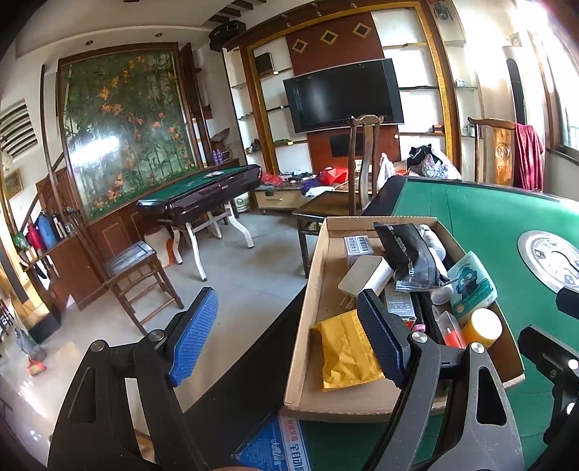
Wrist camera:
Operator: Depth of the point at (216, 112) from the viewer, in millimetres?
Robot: The depth is 3064 mm.
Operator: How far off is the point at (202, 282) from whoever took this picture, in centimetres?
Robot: I'd estimate 174 cm.
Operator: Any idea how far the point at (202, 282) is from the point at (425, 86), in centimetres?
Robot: Best guess: 279 cm.
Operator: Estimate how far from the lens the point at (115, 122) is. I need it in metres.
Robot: Roughly 1.89 m.
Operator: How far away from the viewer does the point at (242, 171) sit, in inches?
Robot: Estimated at 67 in.
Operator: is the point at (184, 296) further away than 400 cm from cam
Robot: No.
